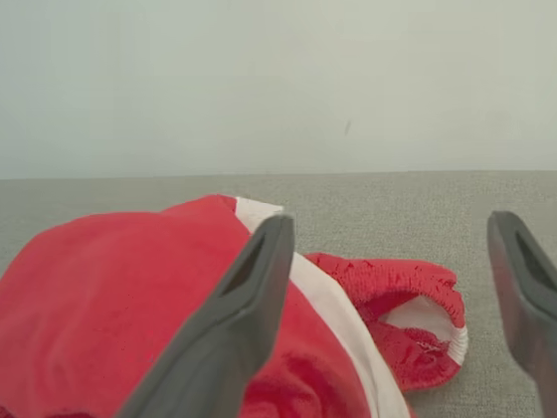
Determine whether pixel column 229, row 348 or the elastic waistband located at column 393, row 285 is closer to the camera. Use a full sentence. -> For pixel column 229, row 348 versus the elastic waistband located at column 393, row 285, closer to the camera is pixel column 229, row 348.
Depth of pixel column 369, row 306 from the viewer? Use a full sentence. -> The z-distance from the camera to pixel column 369, row 306 is 21.1 cm.
What distance separates pixel column 518, row 86 from the camera? Use a full sentence. -> The camera sees pixel column 518, row 86 at a depth of 50.5 cm.
Pixel column 154, row 77 — depth? Use a full sentence. -> The distance from the camera to pixel column 154, row 77 is 67.1 cm.
Report the depth value at pixel column 231, row 299. Use a full sentence. -> From the viewpoint of this photo, pixel column 231, row 299 is 9.0 cm away.
Pixel column 409, row 345 further away than pixel column 145, row 21? Write 1 for yes and 0 for no. -> 0
How far apart, point to point, are the elastic waistband located at column 393, row 285 and pixel column 229, row 348? Use a full sentence. -> Measured in 3D, the distance from the elastic waistband located at column 393, row 285 to pixel column 229, row 348 is 13.3 cm.
Now find how far pixel column 154, row 77 is from pixel column 518, row 86. Use a full sentence. -> Pixel column 154, row 77 lies at a distance from pixel column 518, row 86 of about 45.1 cm.
